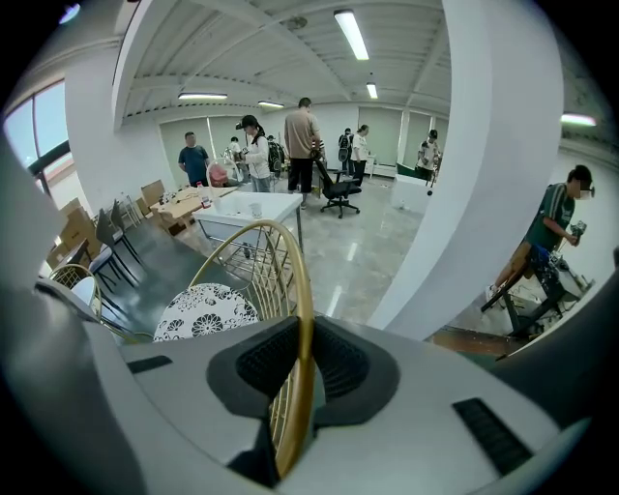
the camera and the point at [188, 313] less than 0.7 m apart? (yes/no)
yes
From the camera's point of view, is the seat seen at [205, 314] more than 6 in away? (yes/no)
yes
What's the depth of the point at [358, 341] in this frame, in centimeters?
7.0 cm from the camera.
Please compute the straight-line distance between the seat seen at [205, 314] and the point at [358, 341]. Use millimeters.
Somewhere around 455 mm.
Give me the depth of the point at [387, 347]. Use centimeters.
That's 6.2 cm.
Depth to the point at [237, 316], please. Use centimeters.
Somewhere near 35.4 cm.
